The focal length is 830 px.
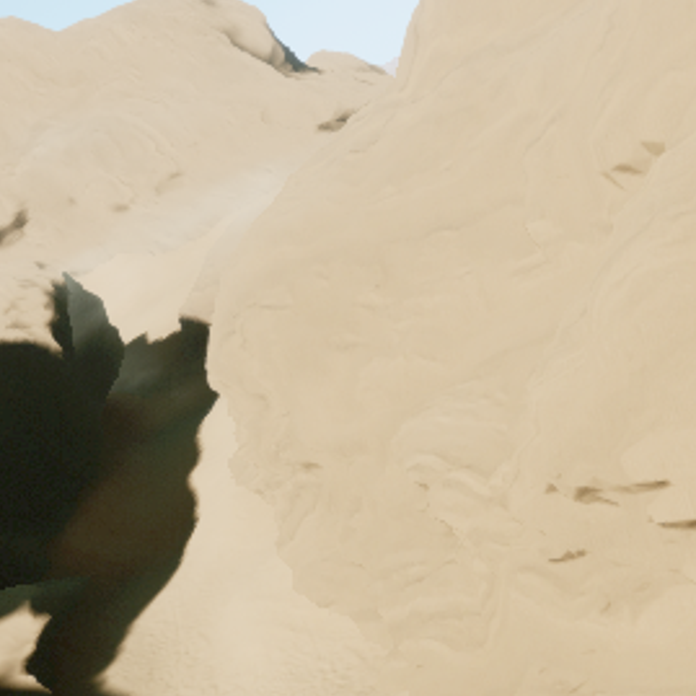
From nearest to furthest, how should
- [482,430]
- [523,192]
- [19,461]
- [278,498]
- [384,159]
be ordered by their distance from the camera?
[482,430] < [523,192] < [384,159] < [278,498] < [19,461]

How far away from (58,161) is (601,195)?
6877 centimetres

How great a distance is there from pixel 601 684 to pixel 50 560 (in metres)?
28.6

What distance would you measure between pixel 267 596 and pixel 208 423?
17.0 m

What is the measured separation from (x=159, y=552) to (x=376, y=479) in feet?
57.0

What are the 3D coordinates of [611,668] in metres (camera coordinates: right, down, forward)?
(5.23, 6.31, 15.41)

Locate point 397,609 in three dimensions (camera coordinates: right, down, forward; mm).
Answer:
(1320, 6982, 21152)

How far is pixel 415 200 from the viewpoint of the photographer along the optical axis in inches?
939

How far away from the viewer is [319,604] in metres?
25.9

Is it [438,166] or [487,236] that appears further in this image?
[438,166]

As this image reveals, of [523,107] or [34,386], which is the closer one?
[523,107]

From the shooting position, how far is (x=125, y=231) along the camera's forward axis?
252 feet

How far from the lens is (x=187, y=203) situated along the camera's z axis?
2988 inches

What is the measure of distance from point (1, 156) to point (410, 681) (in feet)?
257

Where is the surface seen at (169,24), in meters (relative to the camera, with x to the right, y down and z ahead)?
(-16.12, -27.79, 82.85)

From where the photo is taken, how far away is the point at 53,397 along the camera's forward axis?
4057cm

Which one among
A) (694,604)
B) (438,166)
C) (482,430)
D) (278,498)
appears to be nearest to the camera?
(694,604)

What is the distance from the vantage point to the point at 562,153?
19892mm

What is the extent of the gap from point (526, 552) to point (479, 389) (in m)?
4.61

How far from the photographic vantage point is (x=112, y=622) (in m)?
32.0

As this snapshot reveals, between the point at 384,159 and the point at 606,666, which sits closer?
the point at 606,666

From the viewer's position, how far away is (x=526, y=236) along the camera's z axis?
21035 millimetres

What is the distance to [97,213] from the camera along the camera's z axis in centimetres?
7897
